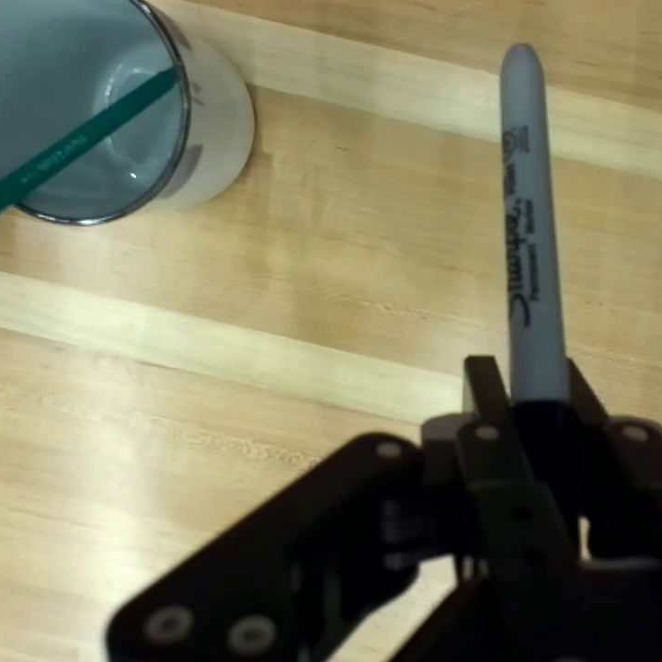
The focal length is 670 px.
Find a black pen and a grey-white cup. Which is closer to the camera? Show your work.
Black pen: pixel (531, 221), depth ~ 15.7 cm
Grey-white cup: pixel (207, 129), depth ~ 22.0 cm
Comparison: 15.7 < 22.0
Closer to the camera: black pen
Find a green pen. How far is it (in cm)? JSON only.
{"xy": [23, 178], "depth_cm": 20.3}
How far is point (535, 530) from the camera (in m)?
0.093
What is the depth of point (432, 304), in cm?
30.8
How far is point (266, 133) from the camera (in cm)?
29.3
